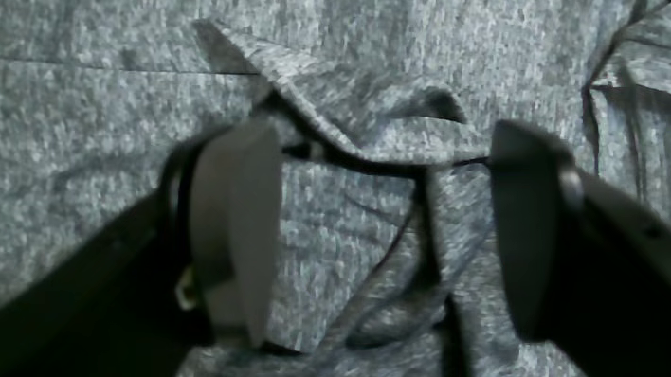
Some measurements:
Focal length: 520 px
Going straight from the surface at column 55, row 74 to the surface at column 660, row 230 covers 19 centimetres.
Measured point to point, the surface at column 93, row 73 and the surface at column 662, row 258 are 18 centimetres apart.
In this image, the depth of the surface at column 312, row 285 is roughly 21 centimetres.
The z-distance from the camera to the surface at column 662, row 258 is 7 centimetres.
